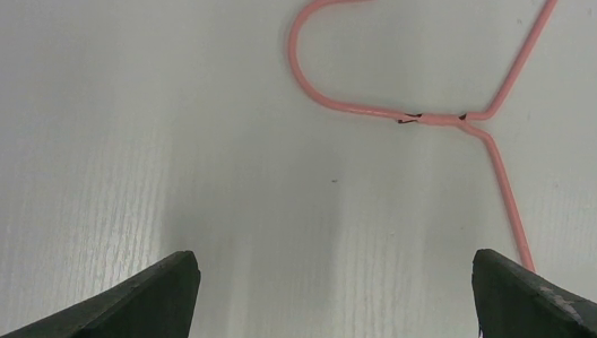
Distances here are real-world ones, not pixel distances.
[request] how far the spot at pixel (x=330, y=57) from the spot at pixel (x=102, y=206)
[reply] Somewhere around 11.9 centimetres.
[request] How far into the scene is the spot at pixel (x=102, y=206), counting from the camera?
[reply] Estimated at 20.9 centimetres.
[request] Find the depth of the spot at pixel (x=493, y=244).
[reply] Looks like 23.3 centimetres.
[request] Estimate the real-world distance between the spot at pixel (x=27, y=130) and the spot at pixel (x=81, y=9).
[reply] It's about 5.5 centimetres.
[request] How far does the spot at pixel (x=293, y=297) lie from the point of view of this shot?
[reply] About 21.7 centimetres.
